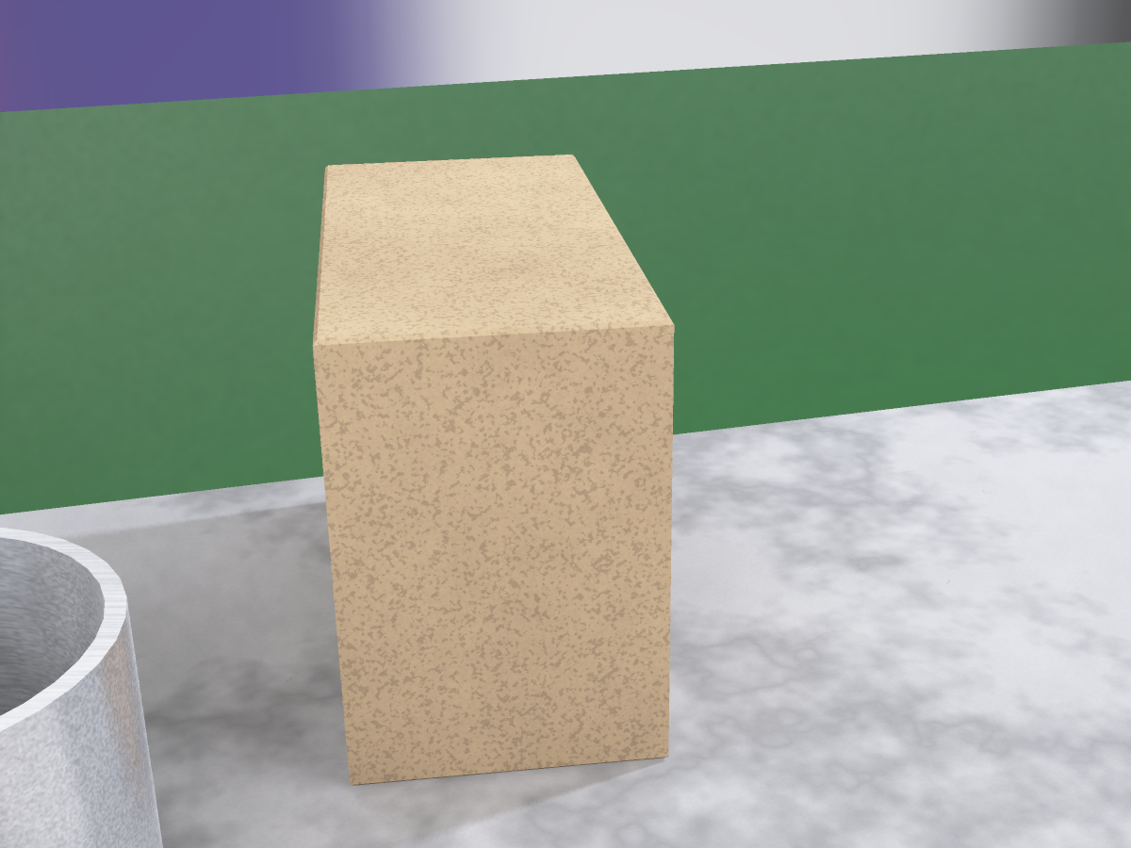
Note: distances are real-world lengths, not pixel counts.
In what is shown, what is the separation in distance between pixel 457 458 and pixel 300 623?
0.336 ft

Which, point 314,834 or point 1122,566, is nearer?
point 314,834

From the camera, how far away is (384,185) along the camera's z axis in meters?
0.365

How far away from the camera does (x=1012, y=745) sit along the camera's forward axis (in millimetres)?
310

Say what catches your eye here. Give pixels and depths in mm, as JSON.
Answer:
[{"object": "box", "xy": [493, 469], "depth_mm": 278}]

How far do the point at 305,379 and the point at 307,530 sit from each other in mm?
1951

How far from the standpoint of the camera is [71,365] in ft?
7.866

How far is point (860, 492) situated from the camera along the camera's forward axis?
421 millimetres

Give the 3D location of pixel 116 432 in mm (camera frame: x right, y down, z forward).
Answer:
(-630, 11, 2147)

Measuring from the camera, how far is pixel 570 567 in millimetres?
288

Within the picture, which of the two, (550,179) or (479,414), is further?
(550,179)

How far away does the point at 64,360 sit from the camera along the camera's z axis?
2.418 meters

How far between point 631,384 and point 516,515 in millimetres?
33

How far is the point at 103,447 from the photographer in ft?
6.885

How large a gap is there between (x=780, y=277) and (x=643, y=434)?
99.29 inches

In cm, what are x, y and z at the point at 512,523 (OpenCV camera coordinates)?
(-1.0, 1.8, 28.2)

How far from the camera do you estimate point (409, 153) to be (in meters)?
3.726

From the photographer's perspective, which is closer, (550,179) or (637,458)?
(637,458)
